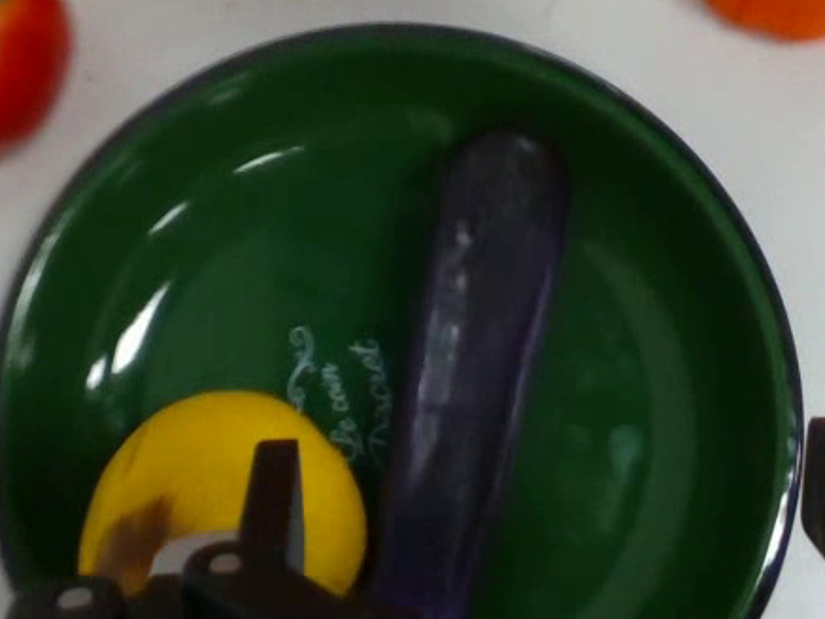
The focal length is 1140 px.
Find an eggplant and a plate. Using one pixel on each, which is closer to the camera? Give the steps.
Eggplant: at (476, 370), depth: about 31.3 cm
Plate: at (233, 257), depth: about 34.6 cm
Depths: 31.3 < 34.6
Answer: eggplant
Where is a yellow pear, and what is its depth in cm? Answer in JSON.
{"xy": [206, 474], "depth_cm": 27.5}
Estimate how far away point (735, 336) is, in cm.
32.7
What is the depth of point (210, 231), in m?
0.345
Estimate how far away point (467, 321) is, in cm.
31.5
